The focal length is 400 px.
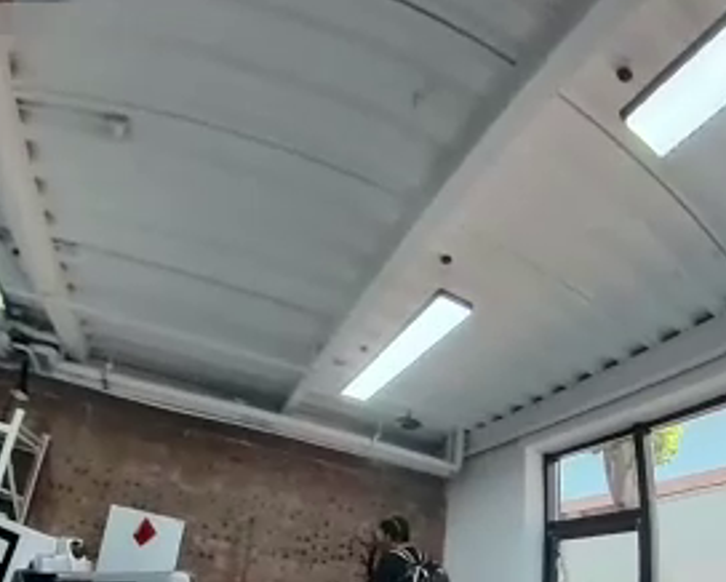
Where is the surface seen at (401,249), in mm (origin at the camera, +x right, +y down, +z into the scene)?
(167, -182, 1845)

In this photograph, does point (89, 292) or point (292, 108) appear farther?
point (89, 292)

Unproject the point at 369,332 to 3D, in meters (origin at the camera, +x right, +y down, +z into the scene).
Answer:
(0.045, 0.267, 2.700)

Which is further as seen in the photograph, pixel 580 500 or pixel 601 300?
pixel 580 500

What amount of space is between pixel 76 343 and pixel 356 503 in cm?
284.1

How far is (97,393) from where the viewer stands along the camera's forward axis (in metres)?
2.962

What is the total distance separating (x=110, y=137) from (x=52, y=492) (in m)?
2.609

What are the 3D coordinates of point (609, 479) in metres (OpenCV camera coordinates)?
(1.909, 1.262, 2.569)

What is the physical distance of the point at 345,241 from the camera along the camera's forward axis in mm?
2127

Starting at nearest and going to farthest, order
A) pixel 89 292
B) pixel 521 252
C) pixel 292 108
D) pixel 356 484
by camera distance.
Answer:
pixel 292 108, pixel 521 252, pixel 89 292, pixel 356 484

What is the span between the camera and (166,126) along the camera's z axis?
1690 millimetres

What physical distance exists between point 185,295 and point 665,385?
3.121 m

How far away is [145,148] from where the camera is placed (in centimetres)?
176.4

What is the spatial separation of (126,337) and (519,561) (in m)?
3.639

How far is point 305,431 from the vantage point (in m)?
3.174

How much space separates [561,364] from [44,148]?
3.277 metres

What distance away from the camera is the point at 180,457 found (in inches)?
115.52

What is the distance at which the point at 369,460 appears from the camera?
3638 millimetres

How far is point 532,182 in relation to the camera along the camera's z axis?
1.746m

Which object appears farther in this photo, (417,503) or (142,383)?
(417,503)

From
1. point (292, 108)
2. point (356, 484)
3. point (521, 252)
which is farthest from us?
point (356, 484)

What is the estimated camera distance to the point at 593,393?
2639 millimetres

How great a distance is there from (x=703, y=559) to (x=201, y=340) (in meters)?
3.684
